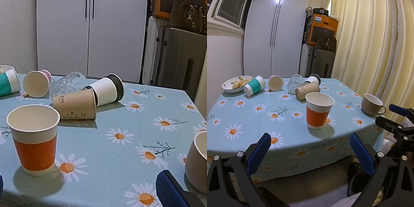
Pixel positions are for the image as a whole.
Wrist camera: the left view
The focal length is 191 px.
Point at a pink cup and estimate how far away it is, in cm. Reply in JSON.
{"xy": [37, 84], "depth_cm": 50.8}
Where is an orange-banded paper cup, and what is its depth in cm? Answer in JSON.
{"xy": [35, 141], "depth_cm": 24.0}
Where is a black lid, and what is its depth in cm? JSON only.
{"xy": [118, 85], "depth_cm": 46.6}
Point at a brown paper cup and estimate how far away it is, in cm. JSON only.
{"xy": [76, 107], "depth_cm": 39.1}
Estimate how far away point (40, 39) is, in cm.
169.4
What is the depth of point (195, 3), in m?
0.942
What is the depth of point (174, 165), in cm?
30.2
